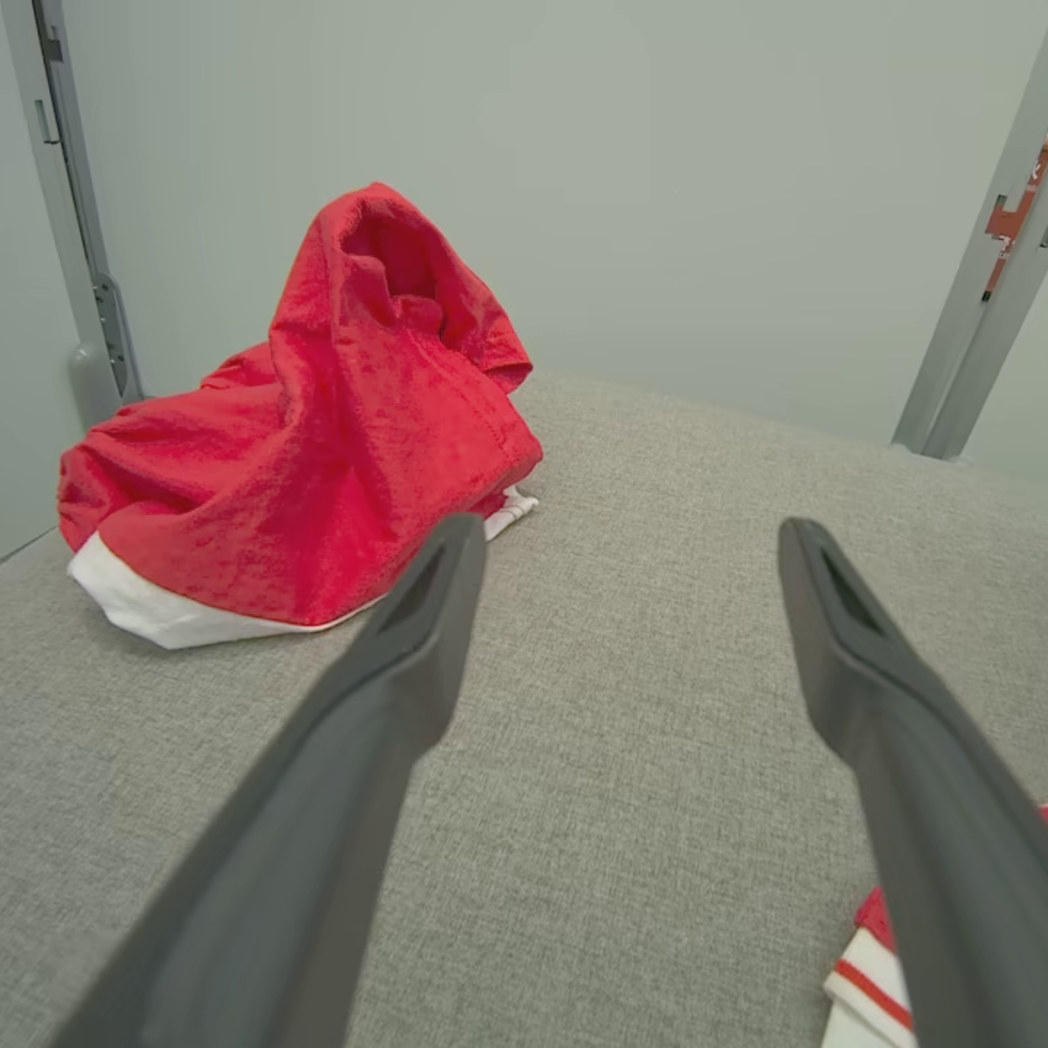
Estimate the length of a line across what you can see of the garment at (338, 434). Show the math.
Physical size ~ 20.3 cm
Opposite edges: (118, 624), (496, 299)
Apparent size = sqrt((496 - 118)**2 + (624 - 299)**2) = 499 px
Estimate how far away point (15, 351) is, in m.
0.600
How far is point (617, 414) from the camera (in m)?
0.440
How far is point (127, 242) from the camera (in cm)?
83.2
